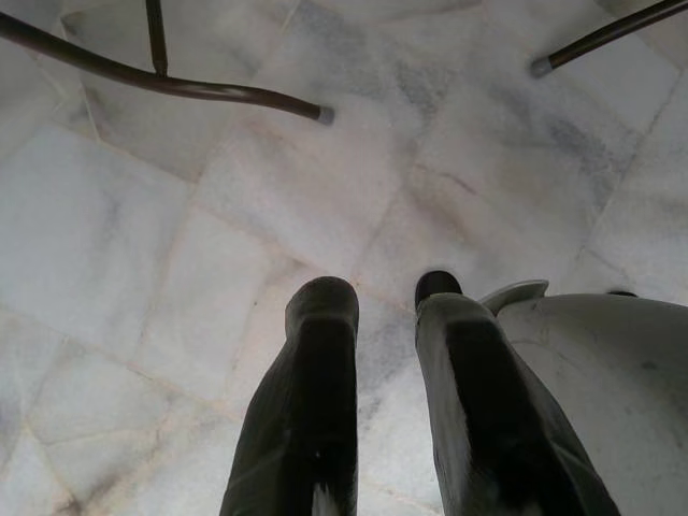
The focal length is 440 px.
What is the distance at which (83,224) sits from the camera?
2.184ft

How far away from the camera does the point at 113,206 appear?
26.16 inches

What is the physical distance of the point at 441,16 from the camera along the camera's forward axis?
64.6cm

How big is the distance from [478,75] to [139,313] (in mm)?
617

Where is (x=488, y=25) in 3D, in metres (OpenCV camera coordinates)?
(0.208, -0.342, 0.642)

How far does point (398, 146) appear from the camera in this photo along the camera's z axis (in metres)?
0.643

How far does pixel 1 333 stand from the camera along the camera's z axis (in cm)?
66.3

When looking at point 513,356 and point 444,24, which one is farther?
point 444,24

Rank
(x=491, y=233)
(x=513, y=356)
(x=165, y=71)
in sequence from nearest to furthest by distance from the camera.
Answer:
(x=513, y=356) → (x=165, y=71) → (x=491, y=233)

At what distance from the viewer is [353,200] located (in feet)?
2.110

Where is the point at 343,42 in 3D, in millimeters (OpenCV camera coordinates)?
(-6, -321, 652)

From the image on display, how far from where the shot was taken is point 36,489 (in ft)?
2.157

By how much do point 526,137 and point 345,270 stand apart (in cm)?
32.6

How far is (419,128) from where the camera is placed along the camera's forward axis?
0.642 metres

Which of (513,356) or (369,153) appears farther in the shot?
(369,153)

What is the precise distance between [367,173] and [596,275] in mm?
359

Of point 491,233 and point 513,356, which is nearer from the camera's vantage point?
point 513,356

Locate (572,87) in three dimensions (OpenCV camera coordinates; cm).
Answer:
(32.7, -24.7, 63.3)

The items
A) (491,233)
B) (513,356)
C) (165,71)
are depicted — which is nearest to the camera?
(513,356)

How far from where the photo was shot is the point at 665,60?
2.061ft

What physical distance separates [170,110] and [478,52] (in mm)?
470

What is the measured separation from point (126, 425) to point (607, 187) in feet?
2.592

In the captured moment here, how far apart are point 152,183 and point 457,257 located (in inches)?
18.49
